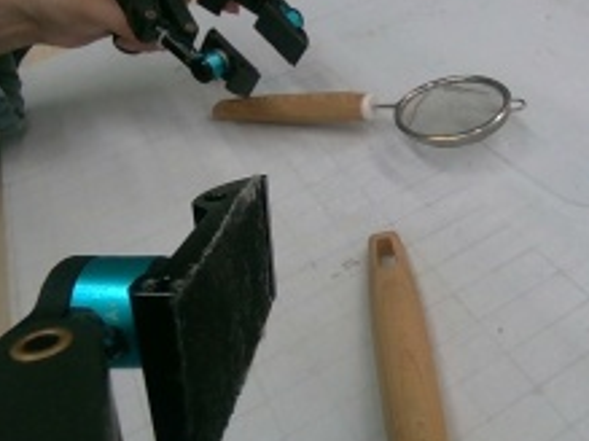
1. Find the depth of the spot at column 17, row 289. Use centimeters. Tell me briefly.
The spot at column 17, row 289 lies at roughly 35.1cm from the camera.
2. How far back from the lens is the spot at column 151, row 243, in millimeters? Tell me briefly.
The depth of the spot at column 151, row 243 is 349mm.
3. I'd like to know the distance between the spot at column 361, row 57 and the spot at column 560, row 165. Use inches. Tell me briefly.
From the spot at column 361, row 57 to the spot at column 560, row 165 it is 7.8in.
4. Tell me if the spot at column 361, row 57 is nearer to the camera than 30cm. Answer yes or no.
no
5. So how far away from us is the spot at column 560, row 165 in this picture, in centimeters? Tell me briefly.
The z-distance from the camera to the spot at column 560, row 165 is 30.6cm.
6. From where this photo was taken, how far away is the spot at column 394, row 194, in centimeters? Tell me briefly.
Measured from the camera, the spot at column 394, row 194 is 32.5cm away.
